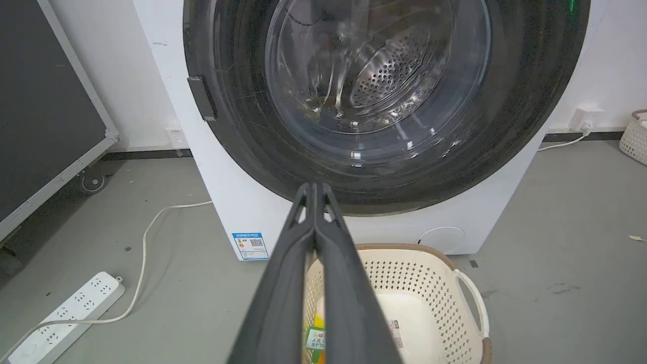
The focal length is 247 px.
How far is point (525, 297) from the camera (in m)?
0.55
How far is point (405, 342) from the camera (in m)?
0.50
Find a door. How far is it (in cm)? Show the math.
Location: (526, 100)
Edge pixels: (211, 108), (554, 108)
Span in pixels = 554 - 211 = 343 px
Physical span: about 46.7 cm
Distance = focal length * physical span / span in pixels = 247 * 46.7 / 343 = 33.6 cm
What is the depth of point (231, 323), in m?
0.55
